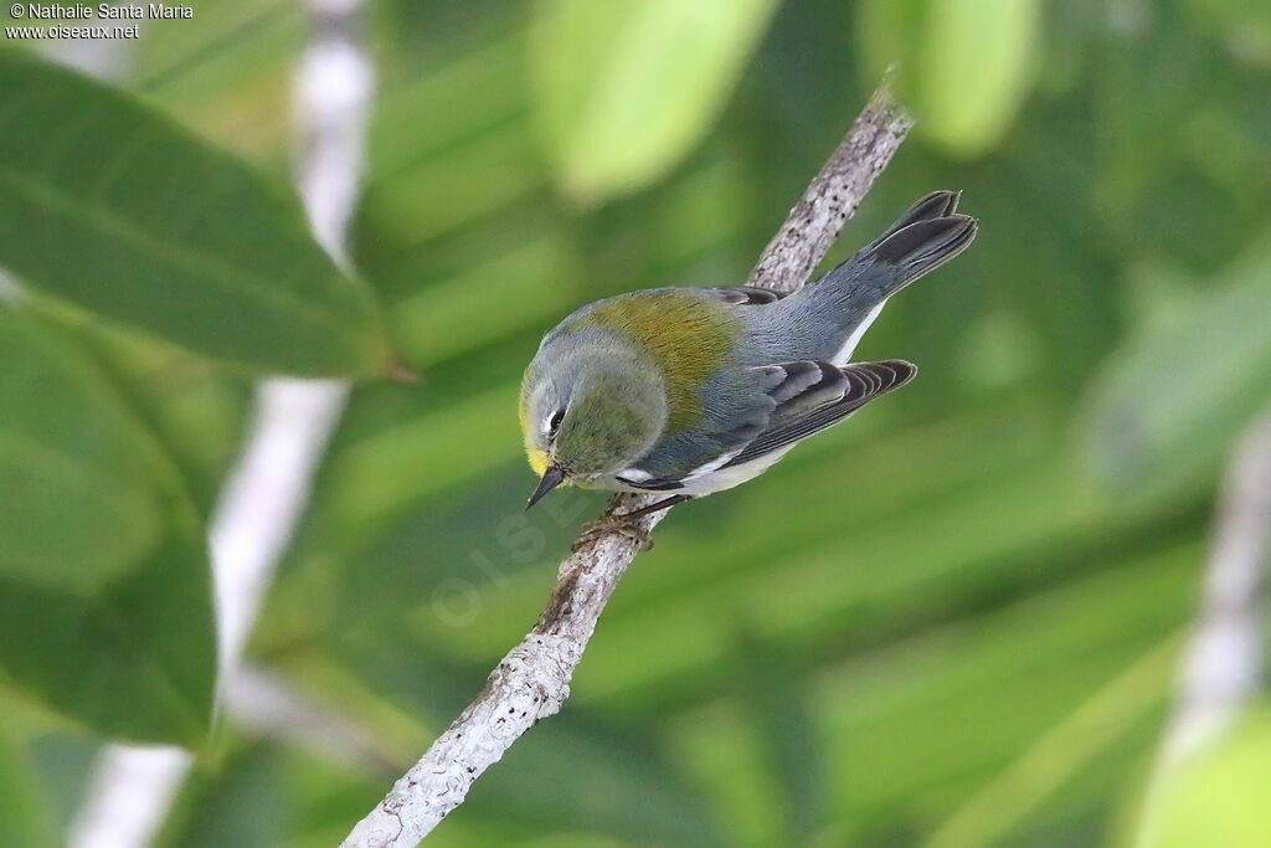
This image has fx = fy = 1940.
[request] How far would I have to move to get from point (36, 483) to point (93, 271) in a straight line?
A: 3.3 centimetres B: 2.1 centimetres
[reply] A
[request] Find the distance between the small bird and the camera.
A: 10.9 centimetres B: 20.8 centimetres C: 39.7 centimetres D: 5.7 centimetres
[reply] C
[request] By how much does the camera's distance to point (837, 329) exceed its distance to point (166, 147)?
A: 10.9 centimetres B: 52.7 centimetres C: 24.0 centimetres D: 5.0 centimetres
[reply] A
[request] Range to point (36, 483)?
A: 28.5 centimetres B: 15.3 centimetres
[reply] A
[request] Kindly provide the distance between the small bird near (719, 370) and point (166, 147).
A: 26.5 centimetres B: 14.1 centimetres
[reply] B
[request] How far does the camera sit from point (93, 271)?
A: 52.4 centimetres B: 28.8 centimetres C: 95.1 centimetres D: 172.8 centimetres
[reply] B
